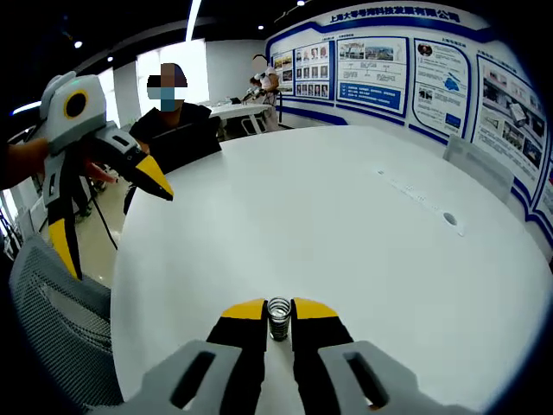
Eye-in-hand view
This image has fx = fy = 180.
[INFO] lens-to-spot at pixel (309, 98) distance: 282.2cm
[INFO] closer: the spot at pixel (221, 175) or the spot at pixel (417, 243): The spot at pixel (417, 243)
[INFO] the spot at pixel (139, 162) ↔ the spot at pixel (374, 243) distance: 29.4cm
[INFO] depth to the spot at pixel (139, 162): 12.5cm
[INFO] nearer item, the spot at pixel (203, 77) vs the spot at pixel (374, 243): The spot at pixel (374, 243)
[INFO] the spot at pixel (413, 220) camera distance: 26.1cm
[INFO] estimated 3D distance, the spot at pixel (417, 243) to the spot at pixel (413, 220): 5.7cm
